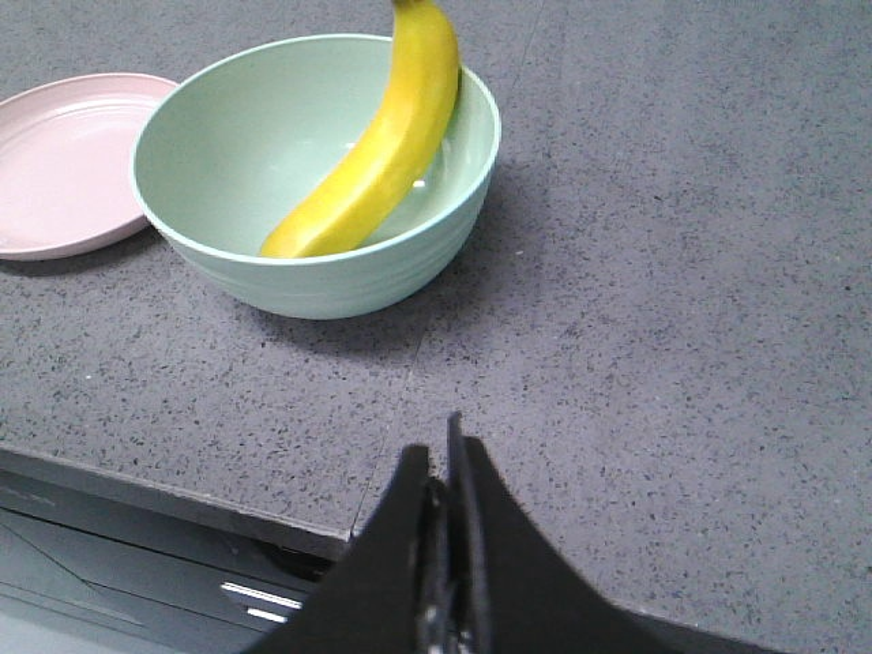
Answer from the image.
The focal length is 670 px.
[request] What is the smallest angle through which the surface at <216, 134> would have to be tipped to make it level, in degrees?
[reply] 70
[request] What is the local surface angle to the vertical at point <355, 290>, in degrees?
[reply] 14
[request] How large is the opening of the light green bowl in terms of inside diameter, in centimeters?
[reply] 18.7
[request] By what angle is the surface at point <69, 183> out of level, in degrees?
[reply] 0
